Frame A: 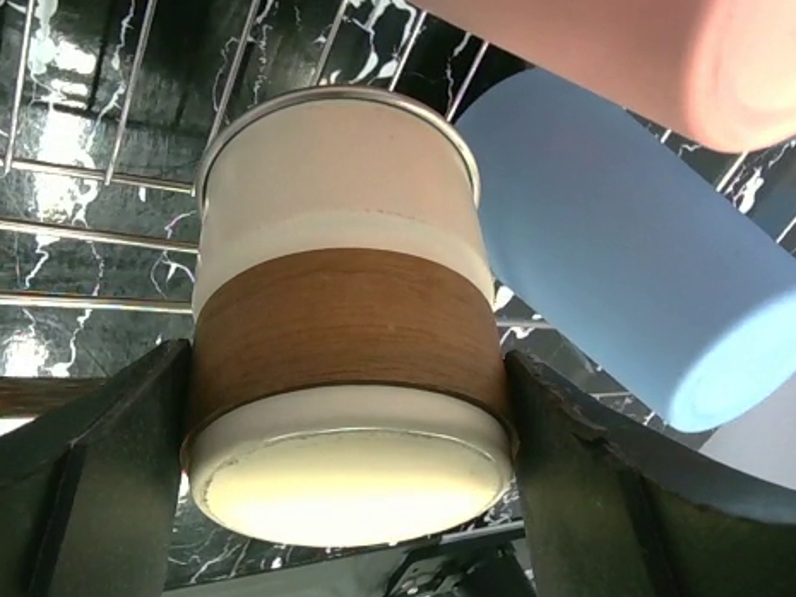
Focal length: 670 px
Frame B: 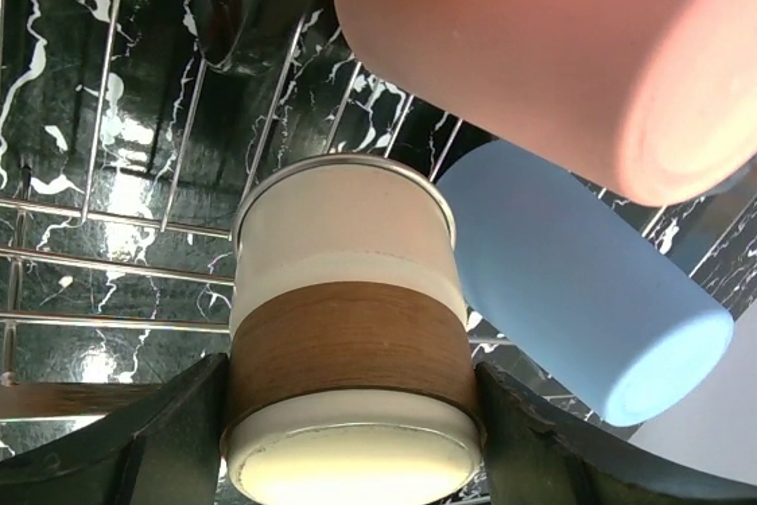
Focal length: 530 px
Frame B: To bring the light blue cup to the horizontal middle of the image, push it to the left.
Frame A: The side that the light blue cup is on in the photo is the right.
